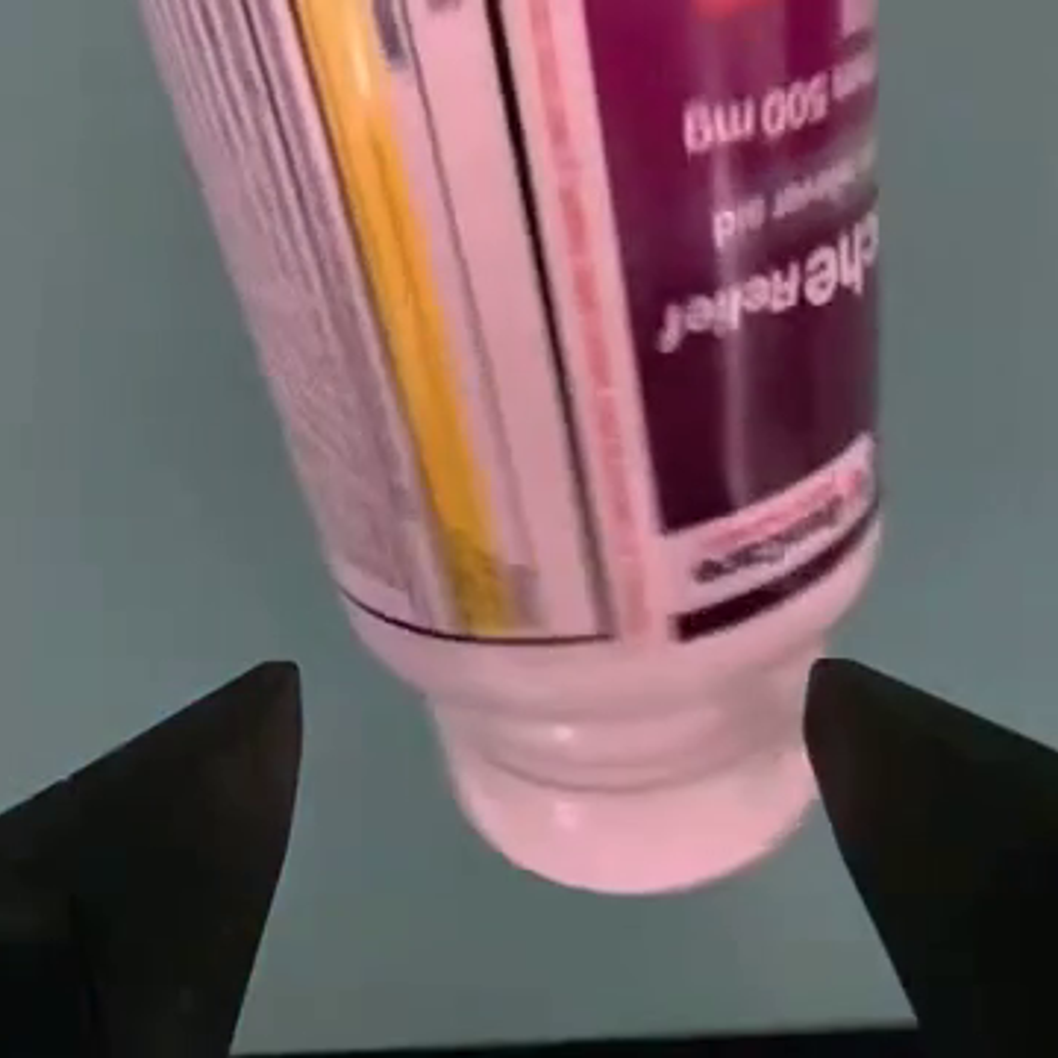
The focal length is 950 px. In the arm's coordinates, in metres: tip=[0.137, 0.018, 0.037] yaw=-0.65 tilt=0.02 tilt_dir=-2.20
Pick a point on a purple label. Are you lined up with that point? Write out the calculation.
Purple label: at (733, 77)
Where the gripper would land: (552, 695)
Error right in the picture: about 0.010 m
Error up in the picture: about 0.063 m
Picture right, in the arm's axes = (cos(yaw), sin(yaw)) = (cos(-0.65), sin(-0.65)) = (0.796, -0.605)
Picture up, in the arm's axes = (-sin(yaw), cos(yaw)) = (0.605, 0.796)
Move = error right * picture right + error up * picture up = 0.010 * (0.796, -0.605) + 0.063 * (0.605, 0.796) = (0.046, 0.044) m
Target = tip + move = (0.137, 0.018) + (0.046, 0.044) = (0.183, 0.062) m
Length of the move = sqrt(0.046^2 + 0.044^2) = 0.064 m
Lined up (within 0.02 m)? 0.064 >= 0.02, so no
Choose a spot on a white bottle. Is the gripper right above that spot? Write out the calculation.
White bottle: at (536, 189)
Where the gripper would land: (552, 695)
Error right in the picture: about -0.005 m
Error up in the picture: about 0.056 m
Picture right, in the arm's axes = (cos(yaw), sin(yaw)) = (cos(-0.65), sin(-0.65)) = (0.796, -0.605)
Picture up, in the arm's axes = (-sin(yaw), cos(yaw)) = (0.605, 0.796)
Move = error right * picture right + error up * picture up = -0.005 * (0.796, -0.605) + 0.056 * (0.605, 0.796) = (0.030, 0.048) m
Target = tip + move = (0.137, 0.018) + (0.030, 0.048) = (0.167, 0.066) m
Length of the move = sqrt(0.030^2 + 0.048^2) = 0.057 m
Lined up (within 0.02 m)? 0.057 >= 0.02, so no
